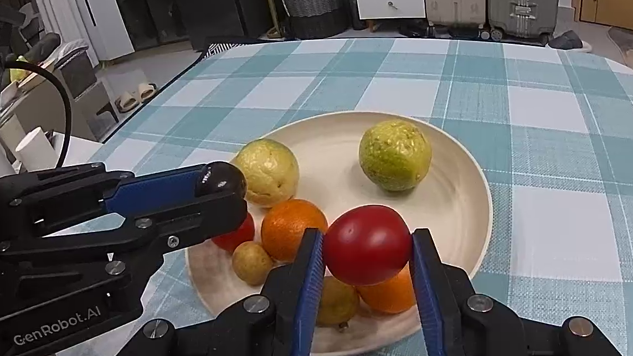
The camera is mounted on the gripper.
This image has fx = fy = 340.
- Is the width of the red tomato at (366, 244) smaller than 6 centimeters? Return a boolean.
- True
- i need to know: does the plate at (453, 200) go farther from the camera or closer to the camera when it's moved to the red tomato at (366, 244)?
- Closer.
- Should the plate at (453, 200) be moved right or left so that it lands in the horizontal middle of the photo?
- Left.
